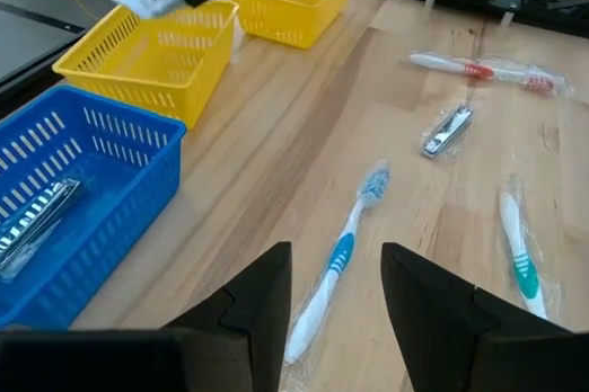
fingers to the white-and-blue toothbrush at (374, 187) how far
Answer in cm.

18.4cm

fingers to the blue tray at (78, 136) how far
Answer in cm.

26.3cm

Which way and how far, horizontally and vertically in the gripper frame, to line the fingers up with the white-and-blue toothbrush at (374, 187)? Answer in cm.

right 4.3cm / down 3.4cm

